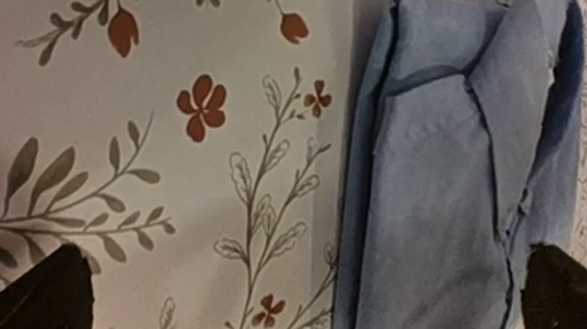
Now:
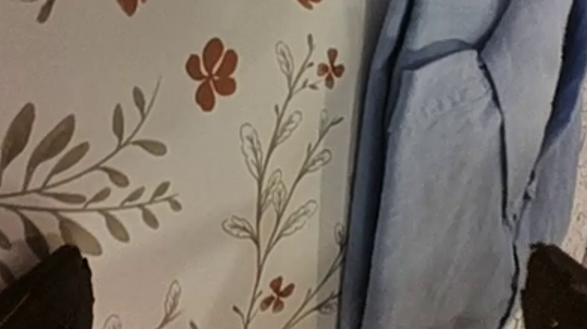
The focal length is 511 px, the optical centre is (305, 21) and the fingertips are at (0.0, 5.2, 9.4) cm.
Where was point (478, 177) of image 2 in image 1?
[466, 195]
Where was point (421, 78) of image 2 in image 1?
[403, 103]
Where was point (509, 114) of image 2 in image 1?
[498, 135]
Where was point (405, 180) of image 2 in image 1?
[391, 199]
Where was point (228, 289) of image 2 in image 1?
[220, 306]
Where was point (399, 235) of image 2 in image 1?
[387, 250]
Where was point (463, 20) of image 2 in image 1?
[448, 48]
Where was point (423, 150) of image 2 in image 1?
[408, 170]
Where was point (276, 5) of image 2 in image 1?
[263, 41]
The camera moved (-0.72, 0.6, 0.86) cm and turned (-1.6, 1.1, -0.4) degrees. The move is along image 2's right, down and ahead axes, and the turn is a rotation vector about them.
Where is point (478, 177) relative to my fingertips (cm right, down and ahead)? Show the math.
In image 1: (466, 195)
Lens distortion: large, but it mostly cancels out here
Without the rotation = (466, 195) rotated by (1.6, -1.1, 0.4) degrees = (453, 179)
Parallax in x = 453 - 478 = -25 px
Pixels from centre = 453 - 305 = 148 px
Depth = (focal length * move right - pixels from centre * move ahead) / parallax = (511 * (-0.72) - 148 * 0.86) / (-25) = (-367.92 - 127.28) / (-25) = -495.2 / (-25) = 19.8 cm
Right of the camera: about 7.2 cm
Down from the camera: about 6.5 cm
From the fingertips = (right, down, depth) - fingertips = (7.2, 6.5, 19.8) - (0.0, 5.2, 9.4) = (7.2, 1.3, 10.4) cm
Between the fingers? no
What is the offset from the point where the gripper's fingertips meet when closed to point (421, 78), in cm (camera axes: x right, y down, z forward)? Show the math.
In image 1: (403, 103)
Lens distortion: small
Without the rotation = (403, 103) rotated by (1.6, -1.1, 0.4) degrees = (392, 89)
Parallax in x = 392 - 421 = -29 px
Pixels from centre = 392 - 305 = 87 px
Depth = (focal length * move right - pixels from centre * move ahead) / parallax = (511 * (-0.72) - 87 * 0.86) / (-29) = (-367.92 - 74.82) / (-29) = -442.74 / (-29) = 15.3 cm
Right of the camera = (x - centre x) * depth / focal length = (421 - 305) * 15.3 / 511 = 3.5 cm
Down from the camera = (y - centre y) * depth / focal length = (78 - 21) * 15.3 / 511 = 1.7 cm
From the fingertips = (right, down, depth) - fingertips = (3.5, 1.7, 15.3) - (0.0, 5.2, 9.4) = (3.5, -3.5, 5.9) cm
Between the fingers? no
